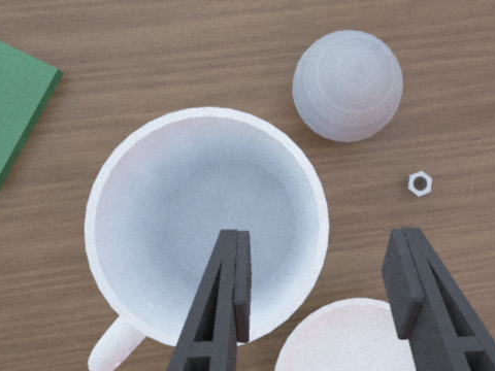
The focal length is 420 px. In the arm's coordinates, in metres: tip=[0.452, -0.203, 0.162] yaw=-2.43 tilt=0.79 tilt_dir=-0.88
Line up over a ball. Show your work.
Ball: at (348, 86)
Spot straight below the gripper: (284, 231)
Error right in the picture: about 0.027 m
Error up in the picture: about 0.068 m
Picture right, in the arm's axes = (cos(yaw), sin(yaw)) = (cos(-2.43), sin(-2.43)) = (-0.757, -0.653)
Picture up, in the arm's axes = (-sin(yaw), cos(yaw)) = (0.653, -0.757)
Move = error right * picture right + error up * picture up = 0.027 * (-0.757, -0.653) + 0.068 * (0.653, -0.757) = (0.024, -0.069) m
New position = tip + move = (0.452, -0.203) + (0.024, -0.069) = (0.476, -0.272) m
Length of the move = sqrt(0.024^2 + (-0.069)^2) = 0.073 m
Already lined up (within 0.02 m)? 0.073 >= 0.02, so no
